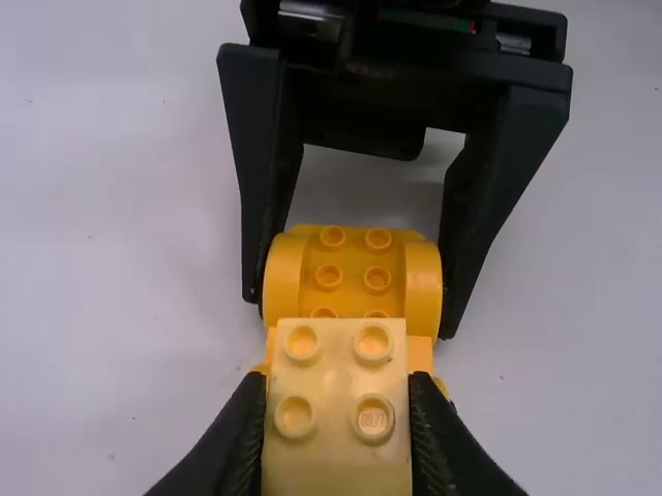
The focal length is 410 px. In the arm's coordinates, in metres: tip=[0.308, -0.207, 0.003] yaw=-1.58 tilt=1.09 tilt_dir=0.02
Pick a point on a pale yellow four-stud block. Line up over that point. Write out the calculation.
Pale yellow four-stud block: pixel (338, 357)
Spot straight below the gripper: (341, 398)
Gap right in the image ≈ 0.000 m
Gap up in the image ≈ 0.008 m
Image right, in the arm's axes = (cos(yaw), sin(yaw)) = (cos(-1.58), sin(-1.58)) = (-0.009, -1.000)
Image up, in the arm's axes = (-sin(yaw), cos(yaw)) = (1.000, -0.009)
Move = gap right × image right + gap up × image up = 0.000 × (-0.009, -1.000) + 0.008 × (1.000, -0.009) = (0.008, 0.000) m
Goal = tip + move = (0.308, -0.207) + (0.008, 0.000) = (0.316, -0.207) m
Distance to move = √(0.008² + 0.000²) = 0.008 m
Lined up to begin with (within 0.02 m)? 0.008 < 0.02, so yes
